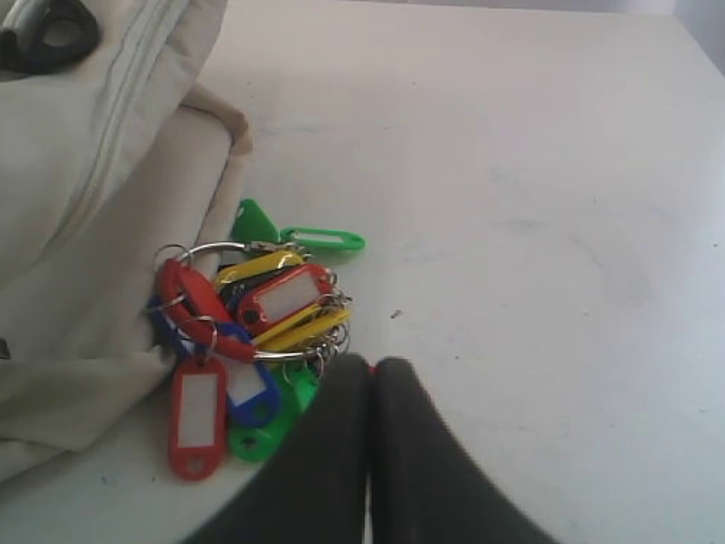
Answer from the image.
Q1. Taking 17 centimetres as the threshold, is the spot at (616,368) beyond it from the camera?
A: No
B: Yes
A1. B

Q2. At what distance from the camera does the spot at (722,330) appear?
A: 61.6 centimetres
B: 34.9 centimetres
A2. B

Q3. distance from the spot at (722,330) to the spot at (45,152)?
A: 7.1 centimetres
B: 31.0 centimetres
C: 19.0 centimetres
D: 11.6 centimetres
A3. B

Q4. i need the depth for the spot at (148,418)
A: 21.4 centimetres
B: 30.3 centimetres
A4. B

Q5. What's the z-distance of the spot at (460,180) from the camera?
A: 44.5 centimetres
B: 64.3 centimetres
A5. A

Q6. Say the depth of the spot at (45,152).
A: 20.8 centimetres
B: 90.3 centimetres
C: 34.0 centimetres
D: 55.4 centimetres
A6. A

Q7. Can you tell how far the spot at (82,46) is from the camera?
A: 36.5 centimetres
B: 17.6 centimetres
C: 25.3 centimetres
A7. C

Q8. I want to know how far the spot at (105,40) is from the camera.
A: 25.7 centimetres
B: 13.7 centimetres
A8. A

